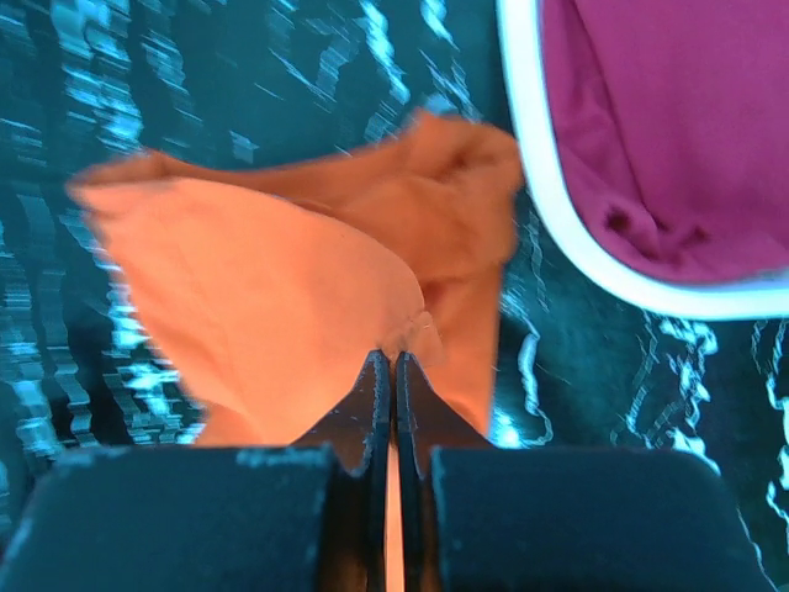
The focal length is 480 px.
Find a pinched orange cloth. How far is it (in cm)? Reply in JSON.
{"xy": [269, 276], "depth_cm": 25.8}
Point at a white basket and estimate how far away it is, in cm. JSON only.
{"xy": [755, 299], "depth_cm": 18.5}
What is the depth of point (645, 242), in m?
0.197
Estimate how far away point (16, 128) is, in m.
0.316
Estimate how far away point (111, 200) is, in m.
0.292
